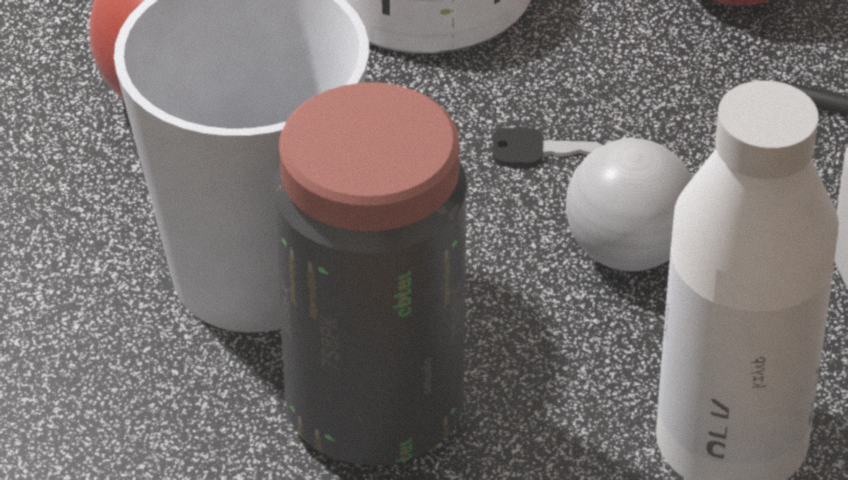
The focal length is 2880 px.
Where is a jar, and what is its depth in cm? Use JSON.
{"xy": [372, 272], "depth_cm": 88.9}
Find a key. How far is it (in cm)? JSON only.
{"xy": [532, 147], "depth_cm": 106.7}
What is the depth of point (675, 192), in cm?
99.7
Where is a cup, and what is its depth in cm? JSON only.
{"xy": [222, 167], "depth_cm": 93.4}
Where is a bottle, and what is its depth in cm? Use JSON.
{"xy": [748, 294], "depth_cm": 88.5}
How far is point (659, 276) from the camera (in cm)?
102.3
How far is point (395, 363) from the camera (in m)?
0.919
